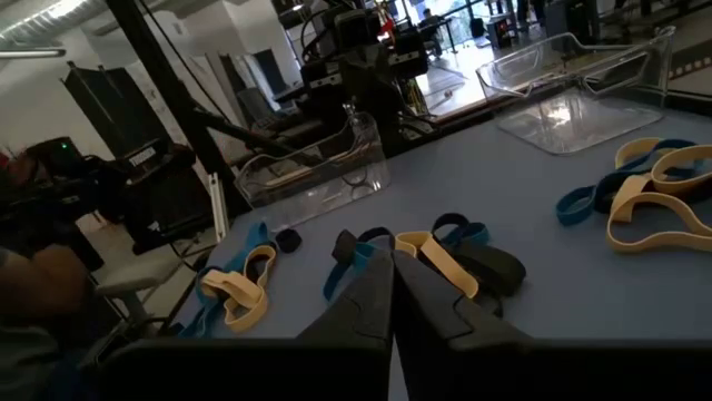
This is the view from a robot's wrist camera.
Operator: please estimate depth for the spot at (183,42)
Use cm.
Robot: It's about 360.9 cm away.
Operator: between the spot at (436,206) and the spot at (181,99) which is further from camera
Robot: Probably the spot at (181,99).
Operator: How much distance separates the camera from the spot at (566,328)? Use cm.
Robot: About 25.3 cm.
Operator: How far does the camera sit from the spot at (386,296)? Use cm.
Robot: Roughly 7.4 cm from the viewpoint.
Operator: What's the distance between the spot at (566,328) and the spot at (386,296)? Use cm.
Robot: Straight line: 23.8 cm.
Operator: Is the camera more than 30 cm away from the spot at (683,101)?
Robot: yes
